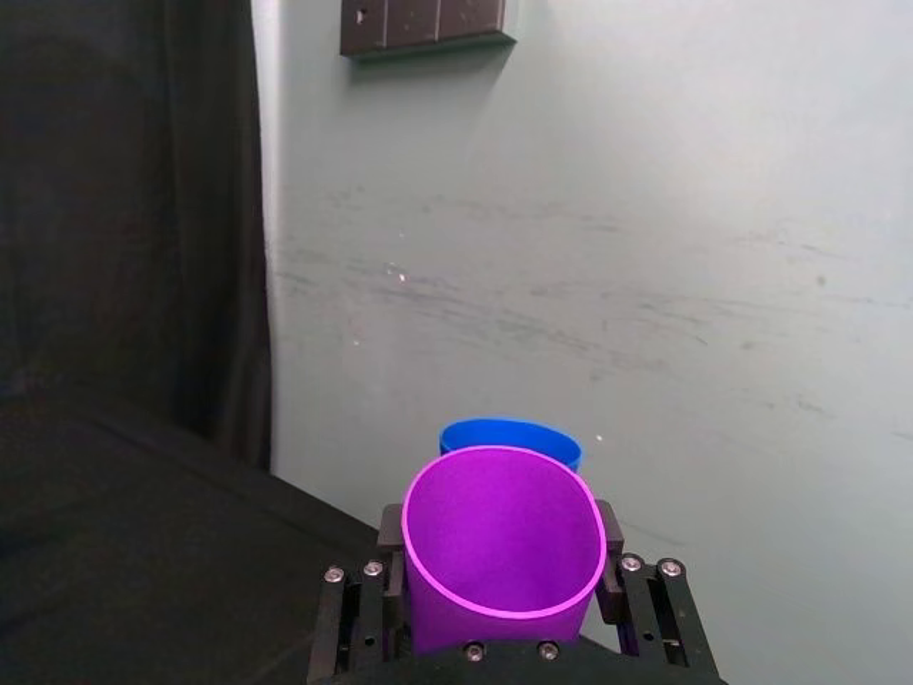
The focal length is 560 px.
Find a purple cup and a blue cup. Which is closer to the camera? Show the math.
Purple cup: pixel (502, 524), depth ≈ 16.9 cm
Blue cup: pixel (539, 438), depth ≈ 27.8 cm
Compare the depths: 16.9 < 27.8
Closer to the camera: purple cup
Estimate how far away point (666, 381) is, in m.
0.602
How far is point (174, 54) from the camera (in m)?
0.796
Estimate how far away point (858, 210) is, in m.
0.485
